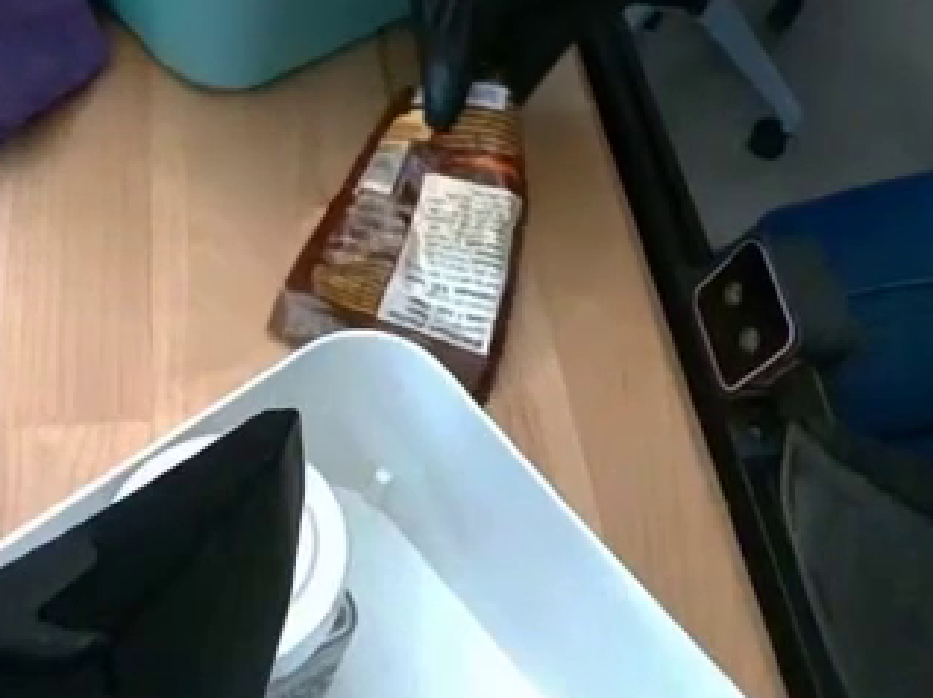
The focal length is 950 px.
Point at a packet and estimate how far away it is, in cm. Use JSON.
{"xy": [403, 271], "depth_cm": 34.9}
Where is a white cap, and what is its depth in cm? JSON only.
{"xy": [330, 579], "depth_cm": 17.5}
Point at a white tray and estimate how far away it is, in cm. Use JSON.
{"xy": [526, 696], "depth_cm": 27.9}
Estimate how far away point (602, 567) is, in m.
0.222
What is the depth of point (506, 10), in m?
0.321
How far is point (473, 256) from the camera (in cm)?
35.3
